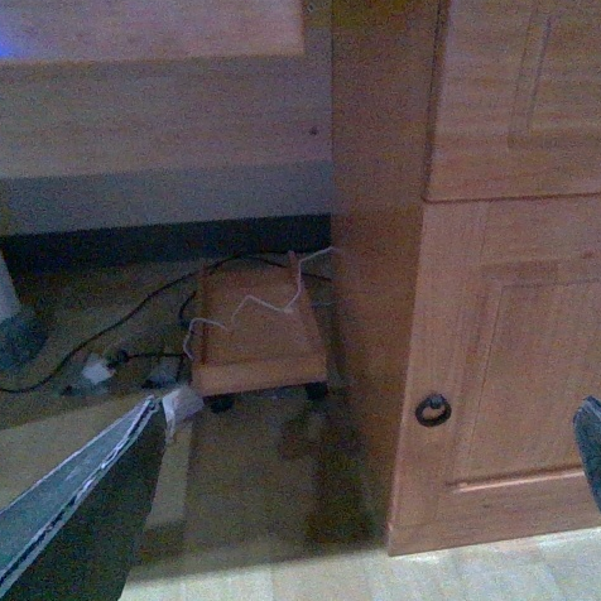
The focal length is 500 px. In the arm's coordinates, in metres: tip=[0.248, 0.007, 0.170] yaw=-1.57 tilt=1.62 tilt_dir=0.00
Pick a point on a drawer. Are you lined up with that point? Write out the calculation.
Drawer: at (590, 85)
Spot straight below the gripper: below the image
Gap right in the image ~ 0.206 m
Gap up in the image ~ 0.358 m
Image right, in the arm's axes = (cos(yaw), sin(yaw)) = (cos(-1.57), sin(-1.57)) = (0.001, -1.000)
Image up, in the arm's axes = (-sin(yaw), cos(yaw)) = (1.000, 0.001)
Move = gap right * image right + gap up * image up = 0.206 * (0.001, -1.000) + 0.358 * (1.000, 0.001) = (0.358, -0.206) m
Goal = tip + move = (0.248, 0.007) + (0.358, -0.206) = (0.606, -0.199) m
Distance to move = sqrt(0.358**2 + (-0.206)**2) = 0.413 m
Lined up (within 0.02 m)? 0.413 >= 0.02, so no
